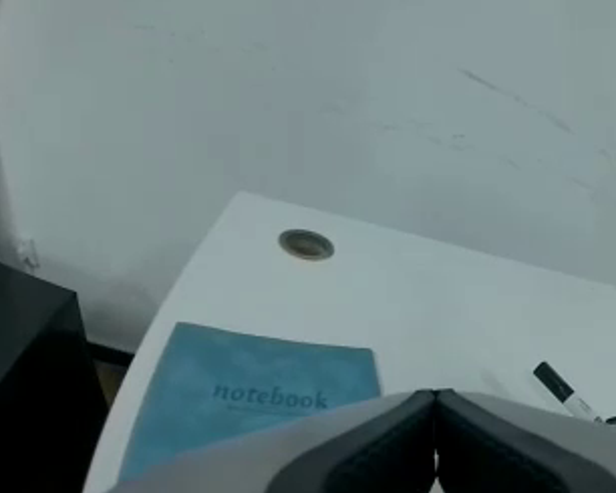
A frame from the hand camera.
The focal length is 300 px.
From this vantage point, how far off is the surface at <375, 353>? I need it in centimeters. Depth: 25.4 centimeters.
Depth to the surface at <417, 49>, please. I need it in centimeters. Looks like 51.8 centimeters.
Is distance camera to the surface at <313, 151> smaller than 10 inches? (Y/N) N
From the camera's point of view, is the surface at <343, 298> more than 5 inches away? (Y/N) Y
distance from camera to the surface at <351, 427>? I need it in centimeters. 8.3 centimeters, roughly.
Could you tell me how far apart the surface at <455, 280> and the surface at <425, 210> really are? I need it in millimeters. I get 327 millimeters.
